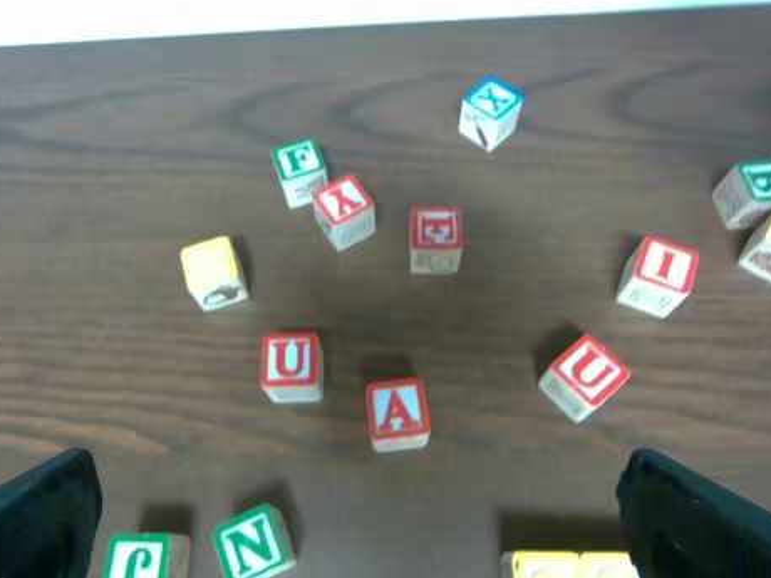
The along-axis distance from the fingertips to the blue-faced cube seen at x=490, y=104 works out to 31.6 centimeters.
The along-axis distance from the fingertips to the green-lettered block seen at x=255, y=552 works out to 10.3 centimeters.
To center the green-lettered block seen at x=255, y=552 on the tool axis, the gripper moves 4.5 centimeters left and 14.8 centimeters down.
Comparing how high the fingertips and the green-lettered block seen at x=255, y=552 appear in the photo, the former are higher.
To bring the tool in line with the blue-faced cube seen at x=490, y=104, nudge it right.
